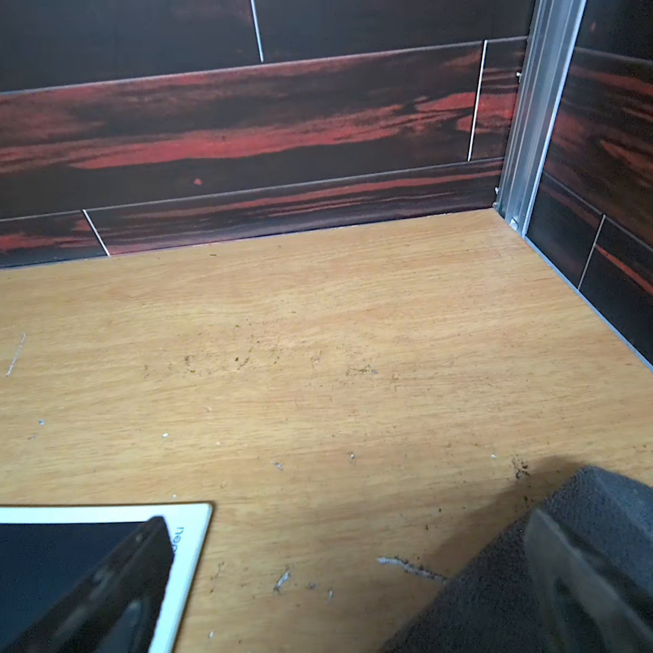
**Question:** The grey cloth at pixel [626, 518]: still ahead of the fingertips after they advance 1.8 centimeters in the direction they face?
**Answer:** yes

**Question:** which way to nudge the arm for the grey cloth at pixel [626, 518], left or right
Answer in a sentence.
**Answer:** The grey cloth at pixel [626, 518] is positioned to the gripper's right.

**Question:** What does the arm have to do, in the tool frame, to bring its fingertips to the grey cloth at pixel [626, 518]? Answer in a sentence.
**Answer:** The hand-frame displacement from the fingertips to the grey cloth at pixel [626, 518] is 11.3 centimeters right, 3.8 centimeters down and 3.4 centimeters forward.

